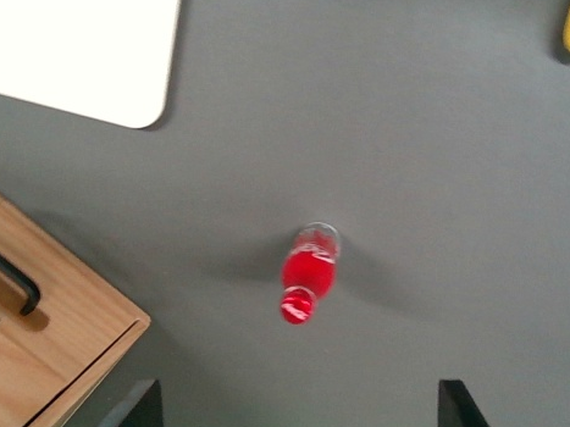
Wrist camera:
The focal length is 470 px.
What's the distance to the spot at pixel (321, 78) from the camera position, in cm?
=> 52.9
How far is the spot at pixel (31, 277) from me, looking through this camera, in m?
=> 0.553
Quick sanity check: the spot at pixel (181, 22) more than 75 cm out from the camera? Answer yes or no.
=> no
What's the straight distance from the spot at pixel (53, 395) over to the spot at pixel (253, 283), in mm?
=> 249
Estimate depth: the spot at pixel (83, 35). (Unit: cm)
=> 55.5
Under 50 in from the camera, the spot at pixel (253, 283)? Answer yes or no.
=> yes
